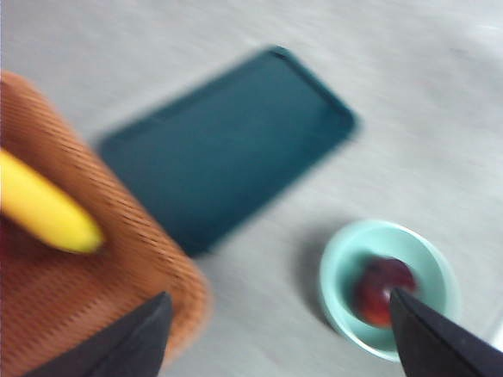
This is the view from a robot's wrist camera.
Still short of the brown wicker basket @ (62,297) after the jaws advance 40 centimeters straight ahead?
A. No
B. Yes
A. No
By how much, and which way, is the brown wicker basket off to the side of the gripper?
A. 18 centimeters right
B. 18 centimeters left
B. 18 centimeters left
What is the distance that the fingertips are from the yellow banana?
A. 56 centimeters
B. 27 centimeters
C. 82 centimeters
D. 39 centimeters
B. 27 centimeters
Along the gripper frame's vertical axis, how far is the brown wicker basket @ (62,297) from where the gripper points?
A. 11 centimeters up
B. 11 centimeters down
B. 11 centimeters down
